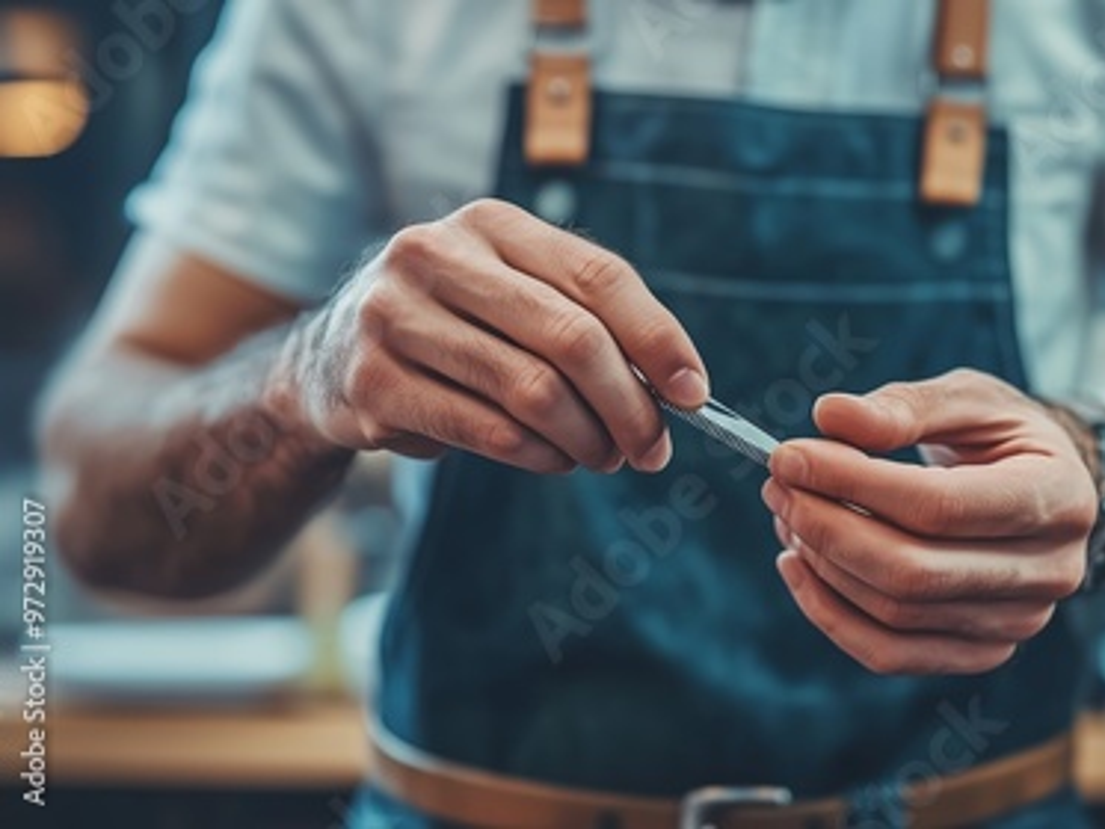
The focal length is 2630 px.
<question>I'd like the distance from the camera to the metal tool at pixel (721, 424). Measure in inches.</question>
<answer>Approx. 31.4 in</answer>
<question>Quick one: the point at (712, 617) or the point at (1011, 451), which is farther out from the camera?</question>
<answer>The point at (712, 617)</answer>
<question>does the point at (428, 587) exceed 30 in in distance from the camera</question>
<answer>Yes</answer>
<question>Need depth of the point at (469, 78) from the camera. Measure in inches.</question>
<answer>Approx. 43.8 in</answer>
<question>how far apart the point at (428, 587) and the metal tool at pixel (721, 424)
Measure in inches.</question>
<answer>Approx. 12.2 in</answer>
